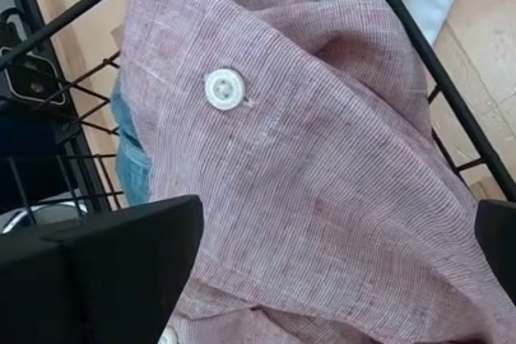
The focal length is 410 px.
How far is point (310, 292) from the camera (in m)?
0.15
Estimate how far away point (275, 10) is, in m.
0.15
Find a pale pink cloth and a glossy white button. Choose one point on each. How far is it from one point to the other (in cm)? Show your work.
Pale pink cloth: pixel (343, 283), depth ≈ 14.8 cm
Glossy white button: pixel (223, 80), depth ≈ 13.2 cm
Gap in the image plane ≈ 8.1 cm
Depth gap = 14.8 - 13.2 = 1.6 cm
Distance = √(gap in the image plane² + depth gap²) = √(8.1² + 1.6²) = 8.3 cm
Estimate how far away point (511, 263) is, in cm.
9.5
